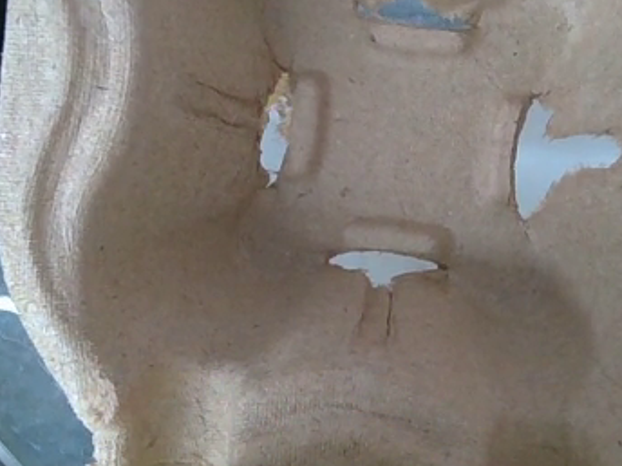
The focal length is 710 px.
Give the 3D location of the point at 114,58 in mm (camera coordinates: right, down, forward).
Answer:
(-26, -23, 96)

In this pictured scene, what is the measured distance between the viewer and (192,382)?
10.1 cm

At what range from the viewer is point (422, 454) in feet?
0.291

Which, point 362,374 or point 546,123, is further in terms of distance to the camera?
point 546,123

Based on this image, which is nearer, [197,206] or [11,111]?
[11,111]

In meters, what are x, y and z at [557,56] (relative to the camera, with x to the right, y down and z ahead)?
(0.043, -0.030, 0.119)

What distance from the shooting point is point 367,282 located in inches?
4.94

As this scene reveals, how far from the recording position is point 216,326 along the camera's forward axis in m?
0.109

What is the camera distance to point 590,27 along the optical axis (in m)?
0.112

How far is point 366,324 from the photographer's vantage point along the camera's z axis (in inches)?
4.33

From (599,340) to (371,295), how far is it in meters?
0.038

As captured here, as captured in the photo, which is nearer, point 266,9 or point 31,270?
point 31,270

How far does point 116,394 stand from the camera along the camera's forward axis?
0.314ft

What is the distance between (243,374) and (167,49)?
48 millimetres

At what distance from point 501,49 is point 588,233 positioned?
0.126 ft

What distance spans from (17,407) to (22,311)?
44.7 centimetres

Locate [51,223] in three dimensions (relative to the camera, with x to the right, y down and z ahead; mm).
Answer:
(-34, -1, 95)

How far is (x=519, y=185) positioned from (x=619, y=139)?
0.025 metres

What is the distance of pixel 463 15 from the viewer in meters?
0.124

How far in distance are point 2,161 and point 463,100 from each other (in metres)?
0.077

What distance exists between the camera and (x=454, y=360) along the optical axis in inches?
4.06
